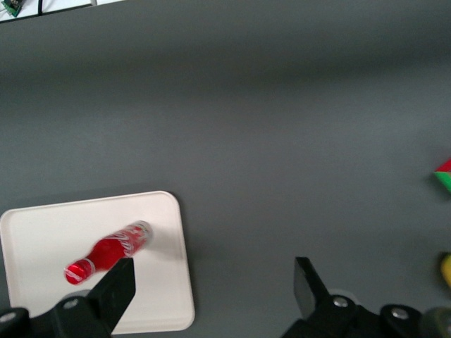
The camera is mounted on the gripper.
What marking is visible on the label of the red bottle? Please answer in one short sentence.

The label bears white lettering on a red background.

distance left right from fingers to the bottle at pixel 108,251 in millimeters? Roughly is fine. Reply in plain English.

The sideways correction needed to align the end effector with the bottle at pixel 108,251 is 166mm left.

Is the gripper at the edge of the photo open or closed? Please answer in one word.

Open

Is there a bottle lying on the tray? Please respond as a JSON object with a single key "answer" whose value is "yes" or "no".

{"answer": "yes"}

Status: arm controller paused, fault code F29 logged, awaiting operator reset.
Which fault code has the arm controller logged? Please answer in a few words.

Fault code F29

